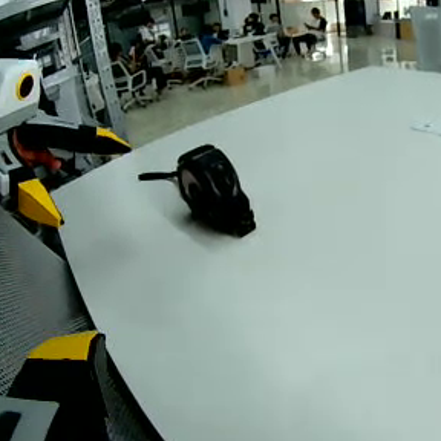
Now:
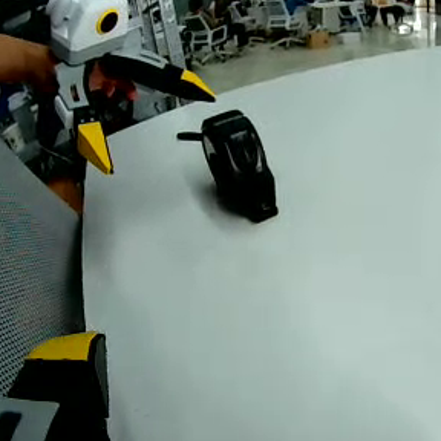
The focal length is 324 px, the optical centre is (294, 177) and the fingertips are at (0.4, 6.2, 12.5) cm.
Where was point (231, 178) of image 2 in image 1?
[214, 202]
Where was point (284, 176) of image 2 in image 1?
[254, 198]
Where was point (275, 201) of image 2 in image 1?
[253, 217]
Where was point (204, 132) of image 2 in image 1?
[182, 166]
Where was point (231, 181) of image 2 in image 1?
[213, 204]
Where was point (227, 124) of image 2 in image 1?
[204, 157]
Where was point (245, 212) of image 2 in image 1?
[228, 229]
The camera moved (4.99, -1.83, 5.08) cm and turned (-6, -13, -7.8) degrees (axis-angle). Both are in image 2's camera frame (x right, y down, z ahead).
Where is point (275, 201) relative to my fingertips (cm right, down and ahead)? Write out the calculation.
In image 1: (253, 217)
Lens distortion: small
Corrected for the turn = (253, 217) rotated by (6, 13, 7.8) degrees = (324, 182)
Shift in x = 324 - 275 = 49 px
Pixels from centre = 324 - 294 = 30 px
Depth = (focal length × move right - pixels from centre × move ahead) / shift = (324 × 4.99 - 30 × 5.08) / 49 = (1616.76 - 152.4) / 49 = 1464.36 / 49 = 29.9 cm
Right of the camera = (x - centre x) × depth / focal length = (275 - 294) × 29.9 / 324 = -1.8 cm
Down from the camera = (y - centre y) × depth / focal length = (201 - 177) × 29.9 / 324 = 2.2 cm
From the fingertips = (right, down, depth) - fingertips = (-1.8, 2.2, 29.9) - (0.4, 6.2, 12.5) = (-2.2, -4.0, 17.4) cm
Between the fingers? no
